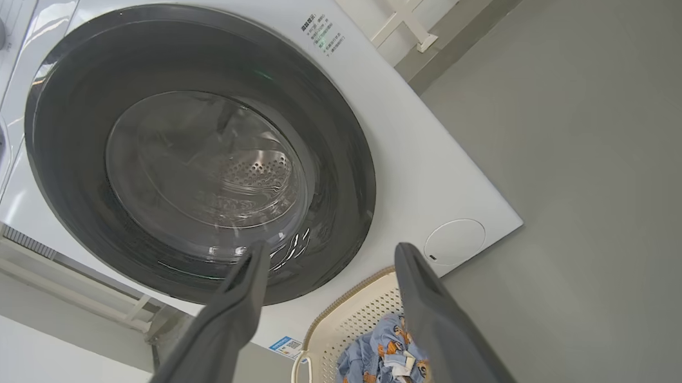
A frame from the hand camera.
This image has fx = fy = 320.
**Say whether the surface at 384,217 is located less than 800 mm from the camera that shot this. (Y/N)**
Y

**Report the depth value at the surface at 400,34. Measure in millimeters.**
about 1185 mm

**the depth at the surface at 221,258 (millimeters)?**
about 550 mm

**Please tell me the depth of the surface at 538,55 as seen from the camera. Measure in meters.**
about 0.832 m

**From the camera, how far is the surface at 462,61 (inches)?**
about 43.5 in

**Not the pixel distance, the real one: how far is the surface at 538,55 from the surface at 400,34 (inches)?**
about 19.9 in

